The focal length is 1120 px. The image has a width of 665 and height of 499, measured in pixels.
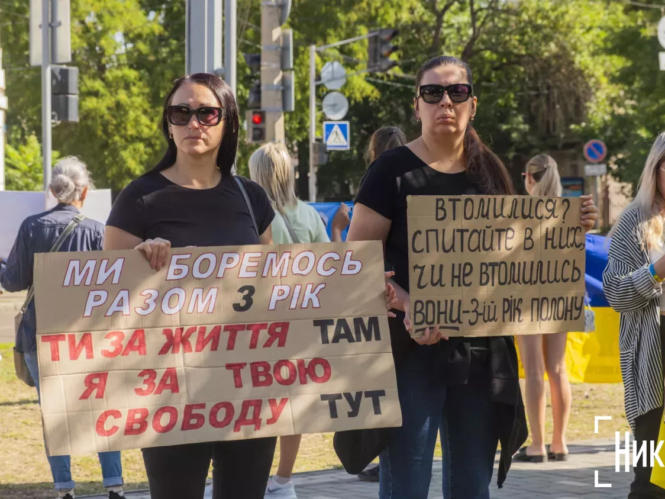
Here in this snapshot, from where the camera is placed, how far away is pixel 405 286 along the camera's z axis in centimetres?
394

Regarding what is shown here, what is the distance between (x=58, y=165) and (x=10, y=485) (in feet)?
6.29

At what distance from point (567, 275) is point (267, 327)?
3.82ft

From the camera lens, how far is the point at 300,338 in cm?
375

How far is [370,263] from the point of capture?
383 centimetres

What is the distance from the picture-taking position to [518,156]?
44.8m

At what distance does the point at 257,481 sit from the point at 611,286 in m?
1.82

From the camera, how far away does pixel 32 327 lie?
621 cm

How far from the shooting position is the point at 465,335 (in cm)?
386

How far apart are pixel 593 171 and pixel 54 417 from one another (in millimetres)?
27357

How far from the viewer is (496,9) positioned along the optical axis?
4079 cm

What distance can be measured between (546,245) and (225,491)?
1.46m

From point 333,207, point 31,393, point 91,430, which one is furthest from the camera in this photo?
point 31,393

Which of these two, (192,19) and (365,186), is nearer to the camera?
(365,186)

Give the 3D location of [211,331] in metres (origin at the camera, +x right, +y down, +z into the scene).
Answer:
(-0.39, 0.27, 3.65)

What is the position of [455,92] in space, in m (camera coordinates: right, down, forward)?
(0.43, -0.55, 3.91)

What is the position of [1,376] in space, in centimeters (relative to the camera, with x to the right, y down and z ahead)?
(-323, 124, 1092)

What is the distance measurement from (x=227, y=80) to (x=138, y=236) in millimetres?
7938

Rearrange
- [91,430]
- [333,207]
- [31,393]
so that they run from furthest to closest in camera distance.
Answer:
[31,393] → [333,207] → [91,430]

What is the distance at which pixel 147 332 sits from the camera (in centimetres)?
358

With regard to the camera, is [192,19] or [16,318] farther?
[192,19]

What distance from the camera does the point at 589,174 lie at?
96.8 ft

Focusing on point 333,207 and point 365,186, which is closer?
point 365,186
